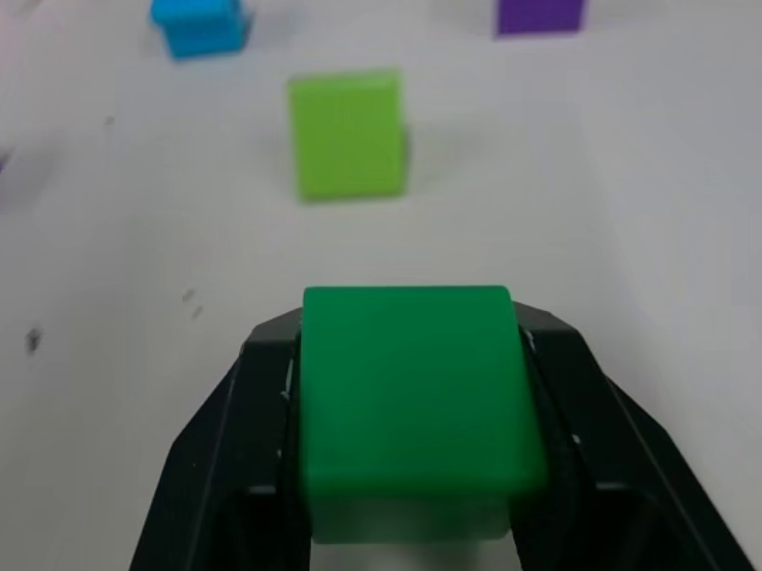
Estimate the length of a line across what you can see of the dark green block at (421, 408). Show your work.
Real size ≈ 3.5 cm
Opposite edges: (420, 285), (424, 541)
Size in pixels = √((424 - 420)² + (541 - 285)²) = 256 px
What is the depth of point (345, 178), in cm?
14.9
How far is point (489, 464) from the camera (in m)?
0.063
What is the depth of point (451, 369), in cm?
7.0
